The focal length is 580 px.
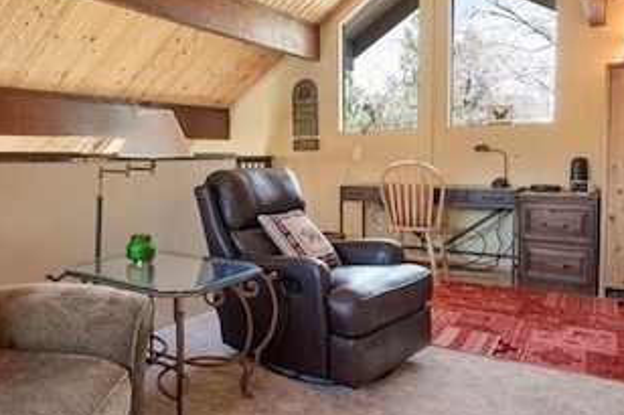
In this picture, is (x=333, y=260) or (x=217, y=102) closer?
(x=333, y=260)

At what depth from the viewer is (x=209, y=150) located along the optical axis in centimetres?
645

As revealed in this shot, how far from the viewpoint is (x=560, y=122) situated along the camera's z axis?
5.13 m

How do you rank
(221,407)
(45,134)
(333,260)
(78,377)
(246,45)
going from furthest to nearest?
(246,45) → (45,134) → (333,260) → (221,407) → (78,377)

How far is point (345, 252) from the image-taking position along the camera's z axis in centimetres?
317

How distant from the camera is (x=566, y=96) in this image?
510 centimetres

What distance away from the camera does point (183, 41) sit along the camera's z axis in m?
4.88

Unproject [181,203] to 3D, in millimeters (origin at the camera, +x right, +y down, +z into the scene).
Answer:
(-800, -26, 3409)

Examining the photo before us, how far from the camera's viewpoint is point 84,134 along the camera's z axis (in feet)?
15.5

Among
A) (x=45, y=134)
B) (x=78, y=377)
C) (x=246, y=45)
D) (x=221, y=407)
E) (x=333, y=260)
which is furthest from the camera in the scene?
(x=246, y=45)

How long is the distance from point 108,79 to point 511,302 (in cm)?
354

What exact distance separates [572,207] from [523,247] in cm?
43

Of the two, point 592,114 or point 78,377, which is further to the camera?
point 592,114

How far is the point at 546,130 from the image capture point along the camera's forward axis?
5.16 meters

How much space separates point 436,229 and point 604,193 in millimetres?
1090

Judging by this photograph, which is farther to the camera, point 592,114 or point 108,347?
point 592,114

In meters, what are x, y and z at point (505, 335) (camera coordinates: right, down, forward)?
(1.02, 0.70, 3.55)

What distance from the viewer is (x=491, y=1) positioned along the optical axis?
17.3 ft

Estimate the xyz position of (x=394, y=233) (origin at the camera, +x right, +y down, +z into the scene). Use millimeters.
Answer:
(680, 224, 5473)

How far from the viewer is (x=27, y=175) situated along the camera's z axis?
238 cm

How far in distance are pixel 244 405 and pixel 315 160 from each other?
3.89m

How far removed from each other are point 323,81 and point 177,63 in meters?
1.57

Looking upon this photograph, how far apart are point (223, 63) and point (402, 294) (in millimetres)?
3627
